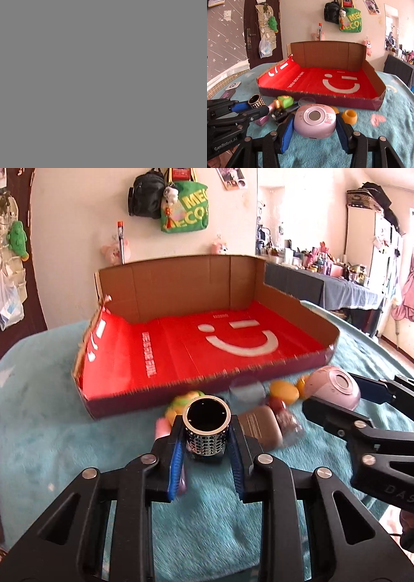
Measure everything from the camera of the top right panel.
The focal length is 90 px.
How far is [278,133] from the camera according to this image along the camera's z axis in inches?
2.86

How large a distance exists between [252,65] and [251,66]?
0.060 feet

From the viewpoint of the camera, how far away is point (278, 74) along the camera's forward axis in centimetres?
35.9

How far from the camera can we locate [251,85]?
14.21 inches

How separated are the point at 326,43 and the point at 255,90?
360mm

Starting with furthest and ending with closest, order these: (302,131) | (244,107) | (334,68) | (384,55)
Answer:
(384,55) → (334,68) → (244,107) → (302,131)

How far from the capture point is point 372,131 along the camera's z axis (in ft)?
0.466

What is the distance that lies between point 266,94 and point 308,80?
160 millimetres

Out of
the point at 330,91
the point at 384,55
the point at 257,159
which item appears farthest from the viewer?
the point at 384,55

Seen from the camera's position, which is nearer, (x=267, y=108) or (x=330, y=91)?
(x=267, y=108)

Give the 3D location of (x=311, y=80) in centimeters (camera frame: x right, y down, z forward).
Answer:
(0.4, -1.3, 34.3)

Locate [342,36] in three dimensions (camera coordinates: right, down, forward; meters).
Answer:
(0.462, -0.729, 1.218)

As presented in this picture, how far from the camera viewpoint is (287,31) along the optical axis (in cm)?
138.3

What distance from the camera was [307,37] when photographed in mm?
1363

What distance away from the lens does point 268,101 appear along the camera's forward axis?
0.257m

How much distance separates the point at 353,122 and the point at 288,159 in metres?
0.146

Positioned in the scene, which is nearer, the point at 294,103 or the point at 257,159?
the point at 257,159

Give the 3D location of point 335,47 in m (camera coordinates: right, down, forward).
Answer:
(0.111, -0.170, 0.385)

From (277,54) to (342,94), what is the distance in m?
1.439

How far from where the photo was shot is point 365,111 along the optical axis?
196mm

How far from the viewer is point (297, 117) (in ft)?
0.329

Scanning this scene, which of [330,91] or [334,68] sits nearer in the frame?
[330,91]

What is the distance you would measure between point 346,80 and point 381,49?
137.4 centimetres
